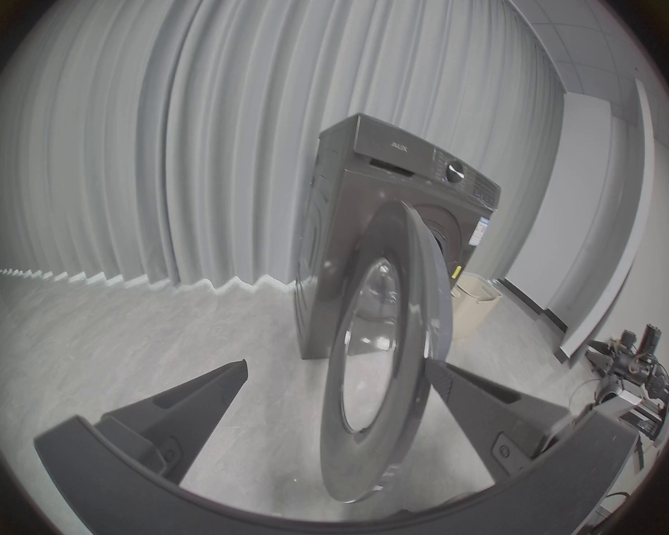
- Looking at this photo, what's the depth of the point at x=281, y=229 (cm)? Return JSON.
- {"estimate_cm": 93}
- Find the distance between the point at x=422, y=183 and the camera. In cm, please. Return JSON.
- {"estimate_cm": 42}
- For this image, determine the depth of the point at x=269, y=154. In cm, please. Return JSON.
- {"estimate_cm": 74}
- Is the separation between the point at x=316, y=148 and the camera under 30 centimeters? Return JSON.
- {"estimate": false}
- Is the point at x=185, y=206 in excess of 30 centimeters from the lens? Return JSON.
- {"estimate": true}
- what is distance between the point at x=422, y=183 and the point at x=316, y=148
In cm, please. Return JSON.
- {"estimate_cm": 54}
